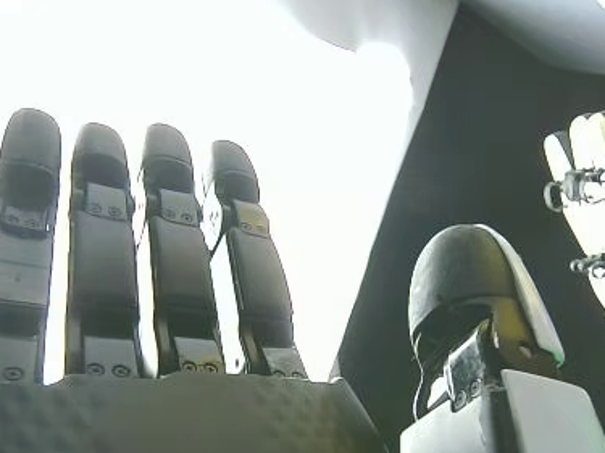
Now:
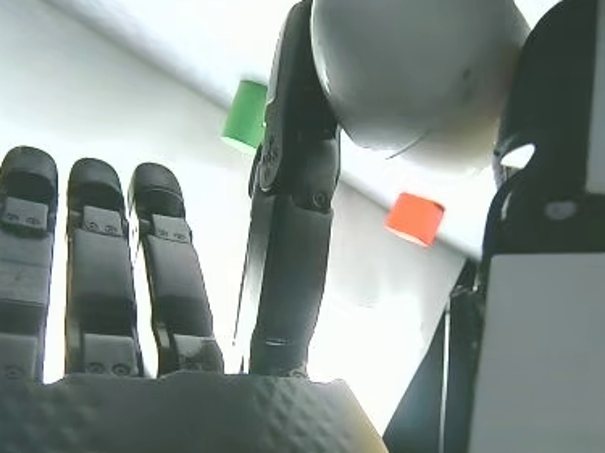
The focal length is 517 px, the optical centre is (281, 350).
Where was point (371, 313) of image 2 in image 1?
[353, 61]
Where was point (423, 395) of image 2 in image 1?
[425, 167]
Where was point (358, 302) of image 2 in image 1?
[336, 43]
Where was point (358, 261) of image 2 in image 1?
out of view
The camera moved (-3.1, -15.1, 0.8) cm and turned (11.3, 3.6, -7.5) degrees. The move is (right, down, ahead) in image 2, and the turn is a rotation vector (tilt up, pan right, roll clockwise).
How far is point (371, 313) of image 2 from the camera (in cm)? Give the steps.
Same point in image 1: (353, 61)
Lens distortion: too large to triangulate
Estimated depth ~ 61.7 cm
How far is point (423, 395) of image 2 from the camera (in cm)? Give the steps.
Same point in image 1: (425, 167)
Lens distortion: small
Without the rotation = (425, 167) rotated by (-11.3, -3.6, 7.5) degrees = (400, 294)
Shift in y = 294 - 395 = -101 px
Pixels from centre = 294 - 350 = -56 px
Depth = (focal length * move down - pixels from centre * move ahead) / shift = (517 * (-15.1) - (-56) * 0.8) / (-101) = (-7806.7 - (-44.8)) / (-101) = -7761.9 / (-101) = 76.9 cm
